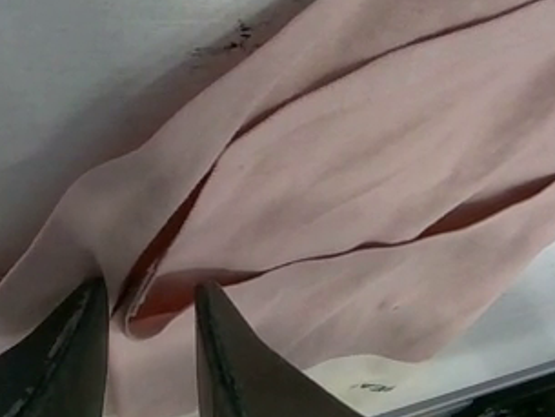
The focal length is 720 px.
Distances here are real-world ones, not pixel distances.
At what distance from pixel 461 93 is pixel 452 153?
0.079ft

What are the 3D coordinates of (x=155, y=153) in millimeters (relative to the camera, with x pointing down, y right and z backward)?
(-10, -22, -128)

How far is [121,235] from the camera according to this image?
140 mm

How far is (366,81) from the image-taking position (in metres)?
0.135

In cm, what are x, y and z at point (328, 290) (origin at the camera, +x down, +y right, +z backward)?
(2.4, 1.4, -21.5)

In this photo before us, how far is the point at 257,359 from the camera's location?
0.100 metres

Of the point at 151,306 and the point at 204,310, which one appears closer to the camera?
the point at 204,310

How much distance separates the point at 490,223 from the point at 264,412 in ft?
0.471

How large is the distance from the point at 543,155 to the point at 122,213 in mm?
110

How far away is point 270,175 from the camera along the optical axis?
6.03 inches

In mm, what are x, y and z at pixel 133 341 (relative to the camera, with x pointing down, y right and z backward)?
(34, -37, -182)

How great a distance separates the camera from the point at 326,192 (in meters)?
0.167

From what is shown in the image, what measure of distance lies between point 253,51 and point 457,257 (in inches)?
5.00

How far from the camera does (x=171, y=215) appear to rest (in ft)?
0.475

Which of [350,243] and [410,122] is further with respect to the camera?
[350,243]

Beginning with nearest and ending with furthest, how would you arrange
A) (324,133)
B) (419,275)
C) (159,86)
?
(159,86) < (324,133) < (419,275)

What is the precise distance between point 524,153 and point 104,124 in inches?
4.25

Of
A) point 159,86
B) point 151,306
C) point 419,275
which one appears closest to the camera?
point 159,86

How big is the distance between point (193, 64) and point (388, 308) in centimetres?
15.2

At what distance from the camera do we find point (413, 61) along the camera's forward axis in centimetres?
13.4

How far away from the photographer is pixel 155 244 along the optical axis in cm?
15.3

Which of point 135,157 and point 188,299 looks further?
point 188,299

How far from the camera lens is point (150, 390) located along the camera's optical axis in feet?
0.716
